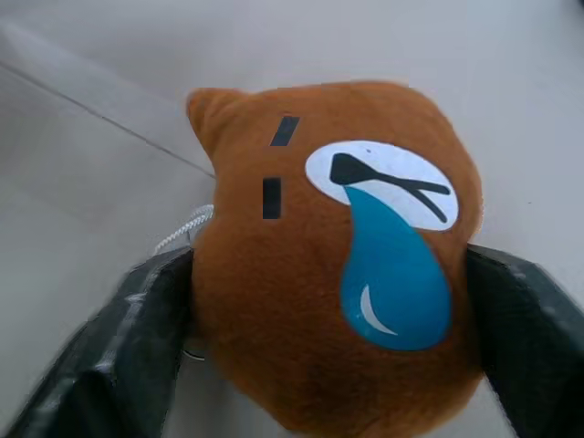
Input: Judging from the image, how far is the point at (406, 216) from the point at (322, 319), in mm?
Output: 31 mm.
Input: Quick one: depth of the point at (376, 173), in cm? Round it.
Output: 9 cm.
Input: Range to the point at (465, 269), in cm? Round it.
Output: 9 cm.
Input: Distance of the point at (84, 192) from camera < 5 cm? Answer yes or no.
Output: No.
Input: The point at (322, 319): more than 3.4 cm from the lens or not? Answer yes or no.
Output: Yes.
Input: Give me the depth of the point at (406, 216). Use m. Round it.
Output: 0.08 m.
